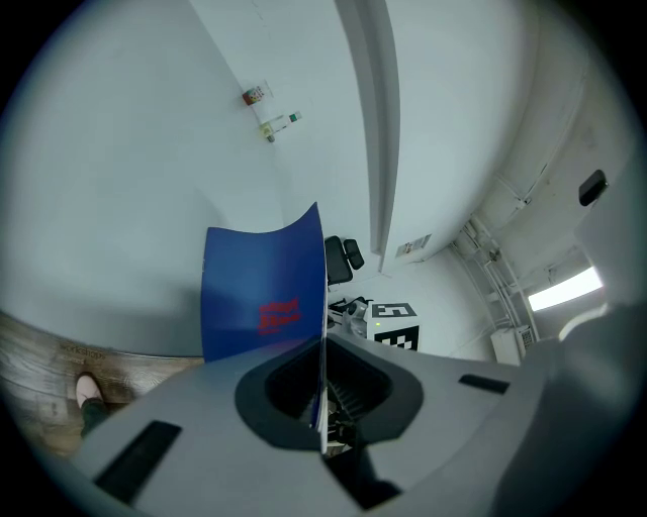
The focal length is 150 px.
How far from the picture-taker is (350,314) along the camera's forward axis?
0.201m

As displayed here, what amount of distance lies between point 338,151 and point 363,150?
18.7 centimetres

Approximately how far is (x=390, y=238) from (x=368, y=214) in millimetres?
459

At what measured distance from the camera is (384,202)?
4.586 feet

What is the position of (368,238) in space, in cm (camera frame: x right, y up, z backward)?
(57.6, 26.7, -189.5)

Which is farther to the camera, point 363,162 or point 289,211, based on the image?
point 289,211

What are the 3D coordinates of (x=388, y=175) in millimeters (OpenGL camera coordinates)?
(527, 683, -1087)

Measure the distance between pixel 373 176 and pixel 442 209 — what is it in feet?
3.470

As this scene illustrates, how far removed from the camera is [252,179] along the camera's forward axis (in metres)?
0.337

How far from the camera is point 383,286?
2.665m

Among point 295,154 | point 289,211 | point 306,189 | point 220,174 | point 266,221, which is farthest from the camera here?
point 289,211

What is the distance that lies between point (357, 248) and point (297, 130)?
51.55 inches

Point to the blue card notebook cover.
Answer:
(262, 292)

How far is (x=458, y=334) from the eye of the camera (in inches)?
81.27

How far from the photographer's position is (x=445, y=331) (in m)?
2.147

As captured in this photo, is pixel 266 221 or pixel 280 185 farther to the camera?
pixel 280 185

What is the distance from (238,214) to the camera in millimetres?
236

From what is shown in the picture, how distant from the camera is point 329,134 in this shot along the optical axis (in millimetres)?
785
